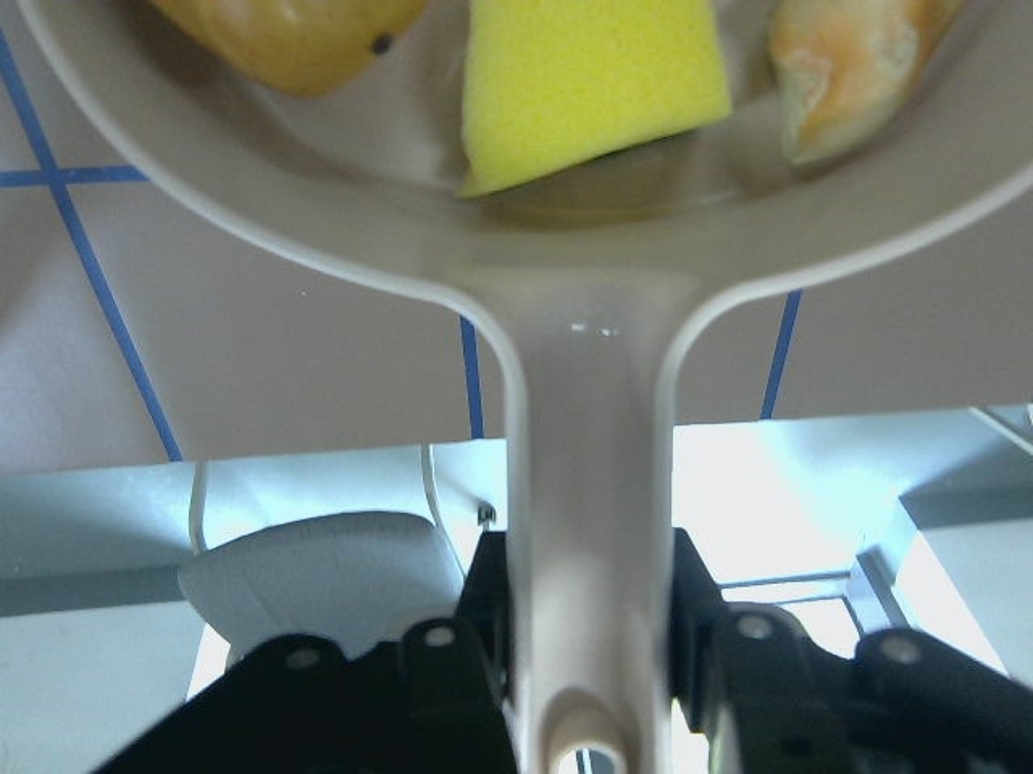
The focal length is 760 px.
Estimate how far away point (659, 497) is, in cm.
13.6
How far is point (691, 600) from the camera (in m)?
0.125
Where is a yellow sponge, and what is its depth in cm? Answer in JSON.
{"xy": [575, 81], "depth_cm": 17.3}
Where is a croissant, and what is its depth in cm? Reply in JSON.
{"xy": [848, 57], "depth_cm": 16.9}
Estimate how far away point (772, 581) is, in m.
2.159
